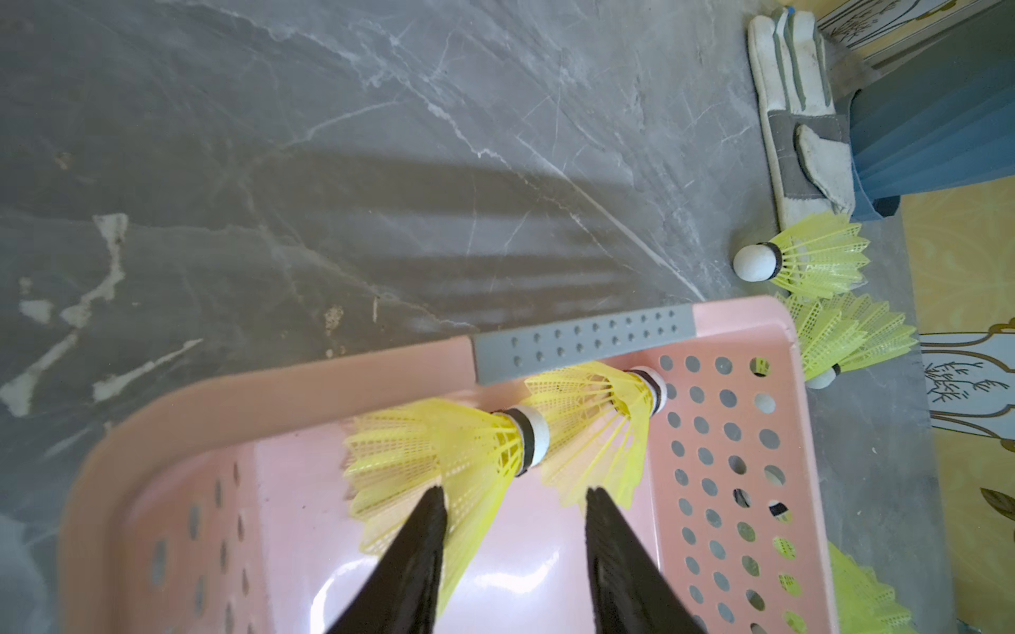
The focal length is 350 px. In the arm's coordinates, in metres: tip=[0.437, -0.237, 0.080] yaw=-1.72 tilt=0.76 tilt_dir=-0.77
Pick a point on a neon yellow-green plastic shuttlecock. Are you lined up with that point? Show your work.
Neon yellow-green plastic shuttlecock: at (597, 403)
Going straight down, the gripper lands at: (462, 470)
Error right in the image ≈ 0.083 m
Error up in the image ≈ 0.014 m
Image right, in the arm's axes = (cos(yaw), sin(yaw)) = (cos(-1.72), sin(-1.72)) = (-0.149, -0.989)
Image up, in the arm's axes = (-sin(yaw), cos(yaw)) = (0.989, -0.149)
Move = error right * image right + error up * image up = 0.083 * (-0.149, -0.989) + 0.014 * (0.989, -0.149) = (0.001, -0.084) m
New position = tip + move = (0.437, -0.237) + (0.001, -0.084) = (0.438, -0.321) m
Distance to move = sqrt(0.001^2 + (-0.084)^2) = 0.084 m
Lined up (within 0.02 m)? 0.084 >= 0.02, so no
